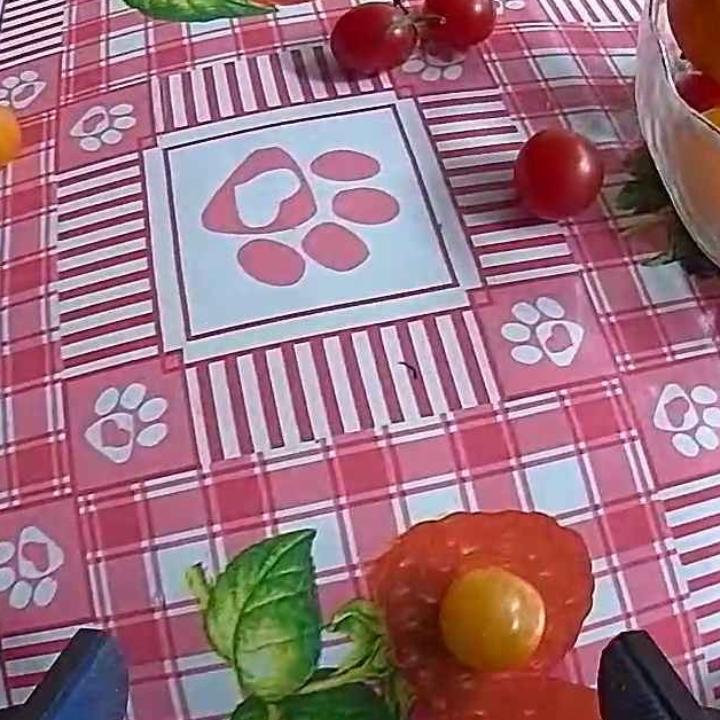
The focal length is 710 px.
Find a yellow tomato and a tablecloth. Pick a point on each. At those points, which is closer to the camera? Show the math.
Yellow tomato: at (493, 618), depth: about 12.7 cm
Tablecloth: at (307, 398), depth: about 15.7 cm
Compare the depths: 12.7 < 15.7
Answer: yellow tomato
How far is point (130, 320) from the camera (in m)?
0.16
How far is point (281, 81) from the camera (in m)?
0.18
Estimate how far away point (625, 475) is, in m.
0.15
